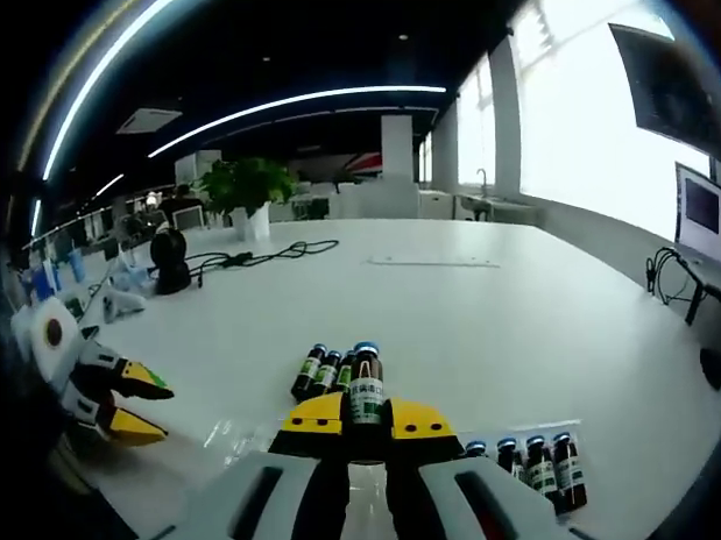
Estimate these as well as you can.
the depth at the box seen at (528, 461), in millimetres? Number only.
99
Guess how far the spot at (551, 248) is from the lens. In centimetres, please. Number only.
63.0
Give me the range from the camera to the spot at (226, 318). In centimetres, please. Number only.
33.8
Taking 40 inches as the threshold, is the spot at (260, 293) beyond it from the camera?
nope
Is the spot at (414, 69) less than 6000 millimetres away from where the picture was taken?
yep
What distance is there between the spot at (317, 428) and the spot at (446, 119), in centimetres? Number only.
549.8
